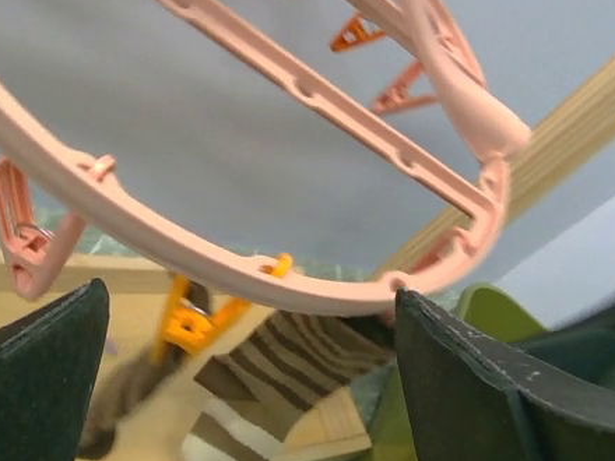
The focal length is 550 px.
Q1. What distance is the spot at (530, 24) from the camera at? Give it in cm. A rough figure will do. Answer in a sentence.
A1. I'd say 58 cm.

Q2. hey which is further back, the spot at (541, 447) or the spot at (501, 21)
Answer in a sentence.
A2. I'd go with the spot at (501, 21).

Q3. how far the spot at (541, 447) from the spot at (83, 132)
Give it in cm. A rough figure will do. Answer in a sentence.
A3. It comes to 55 cm.

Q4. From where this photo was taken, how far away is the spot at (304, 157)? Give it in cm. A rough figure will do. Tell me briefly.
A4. 65 cm or so.

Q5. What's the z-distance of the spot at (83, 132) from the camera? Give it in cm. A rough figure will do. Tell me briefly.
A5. 54 cm from the camera.

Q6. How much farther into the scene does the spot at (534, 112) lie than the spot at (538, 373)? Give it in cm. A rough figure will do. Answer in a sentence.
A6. Depth difference is 60 cm.

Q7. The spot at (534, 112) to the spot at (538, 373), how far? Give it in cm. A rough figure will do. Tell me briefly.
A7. Just about 67 cm.

